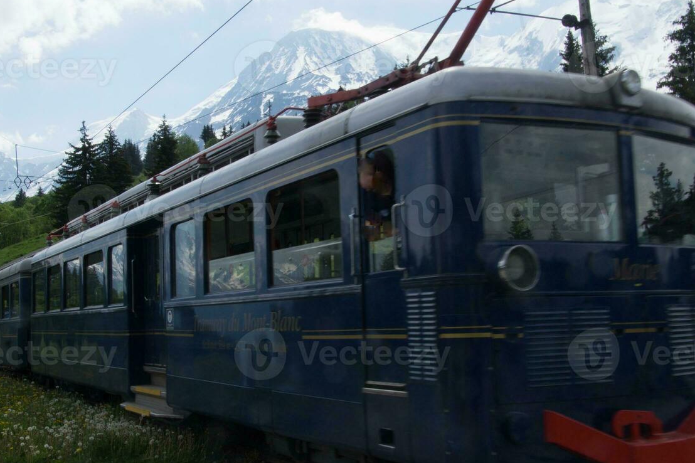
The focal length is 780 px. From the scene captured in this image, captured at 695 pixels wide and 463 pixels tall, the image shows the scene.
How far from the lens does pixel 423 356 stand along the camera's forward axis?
4.76 m

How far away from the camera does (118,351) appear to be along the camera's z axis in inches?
399

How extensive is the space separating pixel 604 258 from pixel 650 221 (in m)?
0.57

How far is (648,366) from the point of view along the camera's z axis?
16.9 feet

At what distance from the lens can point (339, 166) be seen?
5653 mm

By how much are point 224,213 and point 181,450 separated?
8.03ft

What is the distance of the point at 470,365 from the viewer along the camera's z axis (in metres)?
4.54

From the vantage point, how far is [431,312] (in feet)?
15.5

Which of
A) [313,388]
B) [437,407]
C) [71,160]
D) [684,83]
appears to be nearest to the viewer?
[437,407]

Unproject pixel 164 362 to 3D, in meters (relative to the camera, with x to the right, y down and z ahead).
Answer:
(-2.30, 1.64, 9.65)

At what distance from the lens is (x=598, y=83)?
5323mm

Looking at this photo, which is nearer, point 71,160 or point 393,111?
point 393,111

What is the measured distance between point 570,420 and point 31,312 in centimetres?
1302

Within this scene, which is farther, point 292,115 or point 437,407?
point 292,115

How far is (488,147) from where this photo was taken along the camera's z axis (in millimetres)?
4880

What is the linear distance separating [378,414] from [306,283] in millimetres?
1277

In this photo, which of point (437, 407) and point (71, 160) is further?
point (71, 160)

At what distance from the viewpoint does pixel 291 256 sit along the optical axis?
629 centimetres

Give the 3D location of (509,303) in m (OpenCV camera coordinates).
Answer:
(0.95, 0.43, 4.67)

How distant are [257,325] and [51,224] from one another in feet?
230

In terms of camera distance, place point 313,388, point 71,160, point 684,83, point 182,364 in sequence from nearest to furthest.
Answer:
1. point 313,388
2. point 182,364
3. point 684,83
4. point 71,160

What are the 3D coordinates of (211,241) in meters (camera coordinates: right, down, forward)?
(-1.35, 0.10, 7.65)

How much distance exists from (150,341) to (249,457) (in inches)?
110
